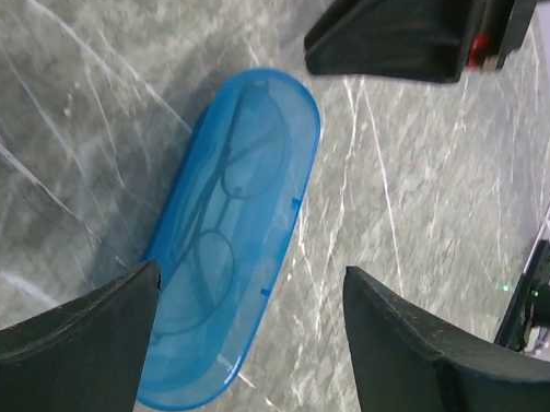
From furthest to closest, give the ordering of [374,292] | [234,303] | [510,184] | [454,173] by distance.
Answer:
1. [510,184]
2. [454,173]
3. [234,303]
4. [374,292]

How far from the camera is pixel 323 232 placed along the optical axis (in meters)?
0.31

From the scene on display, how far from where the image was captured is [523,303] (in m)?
0.59

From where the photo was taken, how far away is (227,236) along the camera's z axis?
0.21 metres

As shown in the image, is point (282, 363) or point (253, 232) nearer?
point (253, 232)

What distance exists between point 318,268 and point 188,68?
0.16 metres

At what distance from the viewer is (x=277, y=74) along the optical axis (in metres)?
0.22

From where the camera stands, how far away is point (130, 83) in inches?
8.11

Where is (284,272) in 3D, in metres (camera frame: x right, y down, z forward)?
(0.007, 0.045, 0.285)

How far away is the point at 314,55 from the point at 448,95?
0.24 metres

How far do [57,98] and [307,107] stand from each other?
11.8 centimetres

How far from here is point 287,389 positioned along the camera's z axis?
0.29 metres

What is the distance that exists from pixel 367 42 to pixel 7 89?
16.9 centimetres

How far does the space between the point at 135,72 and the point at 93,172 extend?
0.05 metres

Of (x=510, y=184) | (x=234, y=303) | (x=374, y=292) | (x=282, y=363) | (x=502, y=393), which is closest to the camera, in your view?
(x=502, y=393)

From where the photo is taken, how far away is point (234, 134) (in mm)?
209

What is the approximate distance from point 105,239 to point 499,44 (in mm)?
210

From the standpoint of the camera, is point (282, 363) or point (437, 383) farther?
point (282, 363)

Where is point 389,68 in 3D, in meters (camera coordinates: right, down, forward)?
(0.062, -0.074, 0.233)

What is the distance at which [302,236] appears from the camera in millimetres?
294

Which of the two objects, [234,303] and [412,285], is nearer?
[234,303]

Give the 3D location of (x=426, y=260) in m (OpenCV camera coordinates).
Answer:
(0.147, 0.053, 0.415)

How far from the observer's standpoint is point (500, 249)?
1.785 ft
